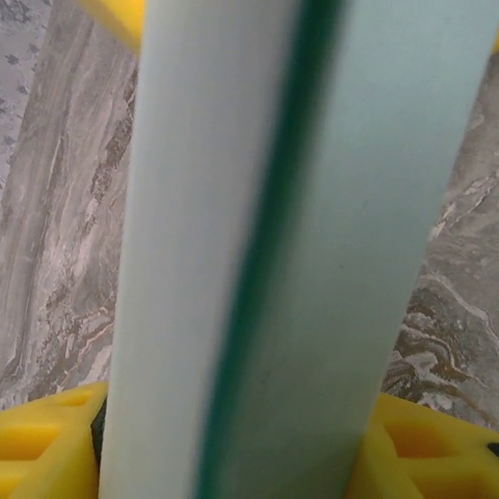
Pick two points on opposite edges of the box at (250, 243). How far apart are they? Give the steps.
Actual span ~ 4.2 cm
Opposite edges: (124, 232), (421, 260)
Apparent span = sqrt((421 - 124)**2 + (260 - 232)**2) = 298 px
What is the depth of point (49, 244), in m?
0.322
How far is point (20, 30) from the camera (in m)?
0.467
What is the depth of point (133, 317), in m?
0.062
